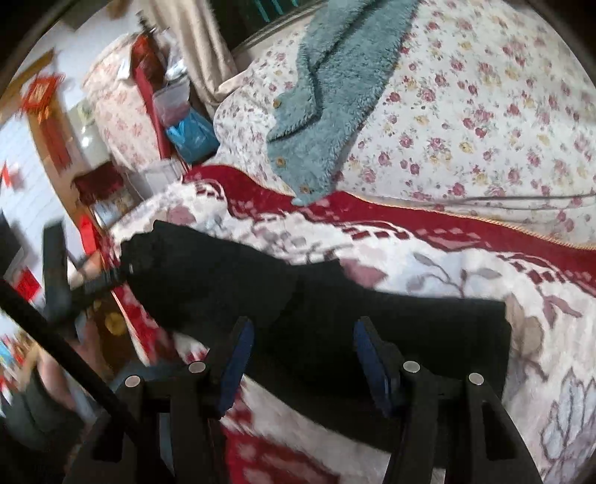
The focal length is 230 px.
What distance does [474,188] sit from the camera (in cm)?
29.7

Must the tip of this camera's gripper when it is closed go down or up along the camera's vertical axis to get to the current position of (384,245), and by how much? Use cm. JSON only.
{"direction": "up", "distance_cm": 6.4}

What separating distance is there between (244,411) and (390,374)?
0.157 metres

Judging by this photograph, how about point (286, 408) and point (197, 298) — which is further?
point (197, 298)

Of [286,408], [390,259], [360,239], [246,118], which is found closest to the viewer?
[286,408]

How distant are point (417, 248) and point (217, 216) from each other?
1.617 feet

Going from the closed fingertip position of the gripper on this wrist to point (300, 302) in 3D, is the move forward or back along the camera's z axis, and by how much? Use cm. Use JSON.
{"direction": "forward", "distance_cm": 8.9}

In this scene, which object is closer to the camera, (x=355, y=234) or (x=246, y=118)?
(x=355, y=234)

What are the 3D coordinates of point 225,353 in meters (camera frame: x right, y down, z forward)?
(-0.030, 0.036, 0.084)

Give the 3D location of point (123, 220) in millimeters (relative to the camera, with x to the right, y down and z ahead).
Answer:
(-602, -151, 602)

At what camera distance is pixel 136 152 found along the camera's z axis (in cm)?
112.3

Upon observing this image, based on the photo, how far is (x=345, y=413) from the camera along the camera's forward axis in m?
0.153

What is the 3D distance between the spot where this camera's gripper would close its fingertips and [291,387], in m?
0.087

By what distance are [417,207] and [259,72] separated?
2.064 ft

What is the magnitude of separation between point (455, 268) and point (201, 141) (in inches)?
45.04

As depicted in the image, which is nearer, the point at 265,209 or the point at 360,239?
the point at 360,239

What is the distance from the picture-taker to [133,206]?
3.957 feet

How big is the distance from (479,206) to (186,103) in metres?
1.139

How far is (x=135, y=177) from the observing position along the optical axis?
1225mm

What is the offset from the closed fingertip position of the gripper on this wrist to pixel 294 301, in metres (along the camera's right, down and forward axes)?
(-0.006, -0.001, 0.091)

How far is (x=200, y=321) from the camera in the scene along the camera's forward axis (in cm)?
23.9

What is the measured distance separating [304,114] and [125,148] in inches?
56.01

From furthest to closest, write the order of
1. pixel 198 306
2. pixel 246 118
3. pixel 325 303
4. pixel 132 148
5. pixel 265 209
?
pixel 132 148 → pixel 246 118 → pixel 265 209 → pixel 198 306 → pixel 325 303

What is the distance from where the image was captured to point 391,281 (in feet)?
0.815

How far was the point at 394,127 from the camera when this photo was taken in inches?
14.68

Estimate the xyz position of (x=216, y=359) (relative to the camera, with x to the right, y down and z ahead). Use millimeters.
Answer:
(-33, 37, 81)

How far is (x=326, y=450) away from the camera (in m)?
0.138
